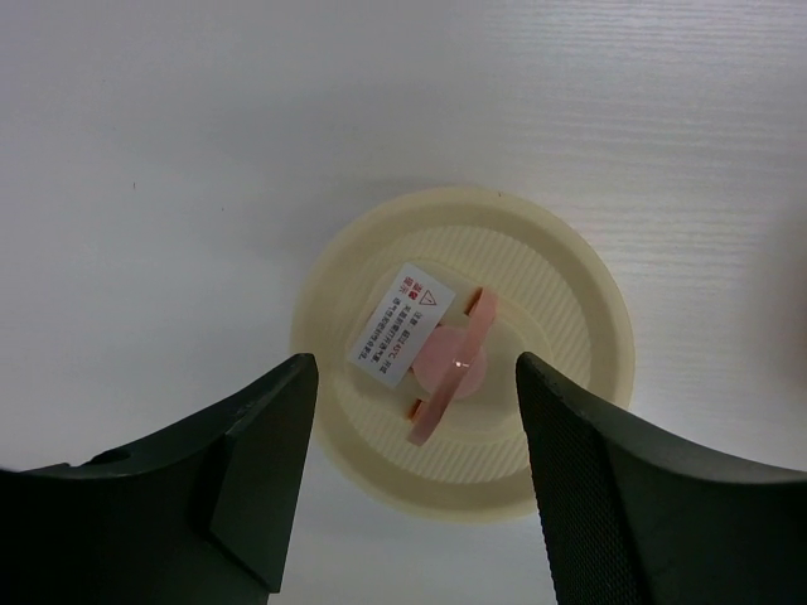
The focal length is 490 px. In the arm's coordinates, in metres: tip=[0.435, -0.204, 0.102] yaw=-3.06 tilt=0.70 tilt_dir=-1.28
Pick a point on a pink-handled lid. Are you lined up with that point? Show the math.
Pink-handled lid: pixel (460, 353)
Spot straight below the gripper: (421, 353)
Offset right in the picture ≈ 0.013 m
Offset up in the picture ≈ 0.001 m
Picture right, in the arm's axes = (cos(yaw), sin(yaw)) = (cos(-3.06), sin(-3.06)) = (-0.997, -0.082)
Picture up, in the arm's axes = (-sin(yaw), cos(yaw)) = (0.082, -0.997)
Move = offset right · picture right + offset up · picture up = 0.013 · (-0.997, -0.082) + 0.001 · (0.082, -0.997) = (-0.013, -0.002) m
Goal = tip + move = (0.435, -0.204) + (-0.013, -0.002) = (0.422, -0.206) m
Distance to move = √((-0.013)² + (-0.002)²) = 0.013 m
Lined up (within 0.02 m)? 0.013 < 0.02, so yes
